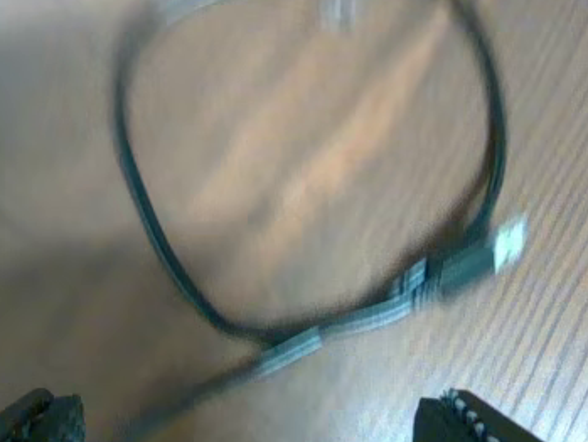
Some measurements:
What's the 3D distance pixel (347, 257) to pixel (346, 14) in centimetres? 9.5 cm
Determine the distance from pixel (157, 117) to pixel (492, 125). [centimetres] 11.9 cm
Give the 3D distance separating pixel (132, 210) and pixel (165, 203). [centimetres] 1.1 cm
